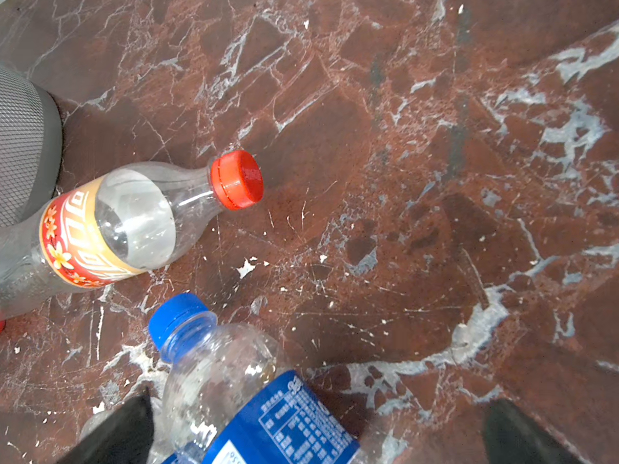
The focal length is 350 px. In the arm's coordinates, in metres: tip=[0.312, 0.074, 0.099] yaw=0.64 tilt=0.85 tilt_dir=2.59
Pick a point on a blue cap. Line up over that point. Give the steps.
Blue cap: pixel (184, 306)
Spot straight below the gripper: (380, 375)
Offset right in the picture ≈ -0.091 m
Offset up in the picture ≈ 0.033 m
Picture right, in the arm's axes = (cos(yaw), sin(yaw)) = (cos(0.64), sin(0.64)) = (0.802, 0.597)
Picture up, in the arm's axes = (-sin(yaw), cos(yaw)) = (-0.597, 0.802)
Move = offset right × picture right + offset up × picture up = -0.091 × (0.802, 0.597) + 0.033 × (-0.597, 0.802) = (-0.093, -0.028) m
Target = tip + move = (0.312, 0.074) + (-0.093, -0.028) = (0.219, 0.046) m
Distance to move = √((-0.093)² + (-0.028)²) = 0.097 m
Lined up to begin with (within 0.02 m)? 0.097 ≥ 0.02, so no
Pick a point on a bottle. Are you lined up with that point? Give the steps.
Bottle: pixel (122, 225)
Spot straight below the gripper: (380, 375)
Offset right in the picture ≈ -0.121 m
Offset up in the picture ≈ 0.073 m
Picture right, in the arm's axes = (cos(yaw), sin(yaw)) = (cos(0.64), sin(0.64)) = (0.802, 0.597)
Picture up, in the arm's axes = (-sin(yaw), cos(yaw)) = (-0.597, 0.802)
Move = offset right × picture right + offset up × picture up = -0.121 × (0.802, 0.597) + 0.073 × (-0.597, 0.802) = (-0.141, -0.014) m
Target = tip + move = (0.312, 0.074) + (-0.141, -0.014) = (0.171, 0.060) m
Distance to move = √((-0.141)² + (-0.014)²) = 0.142 m
Lined up (within 0.02 m)? 0.142 ≥ 0.02, so no
